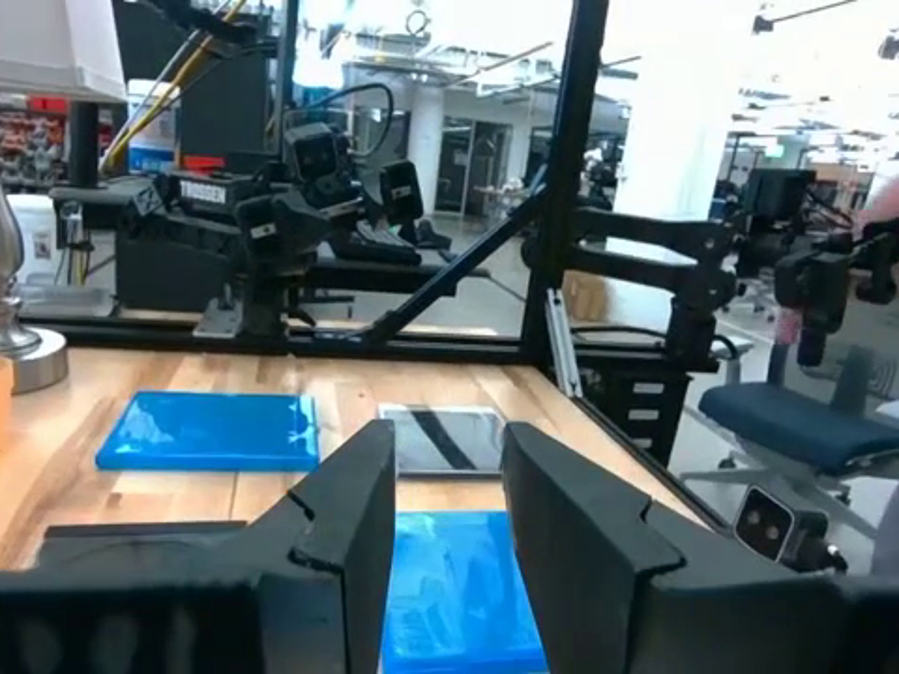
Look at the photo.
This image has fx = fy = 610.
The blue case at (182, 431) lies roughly 16.3 inches from the fingertips.
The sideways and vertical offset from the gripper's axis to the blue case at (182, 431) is 7.2 inches left and 6.9 inches down.
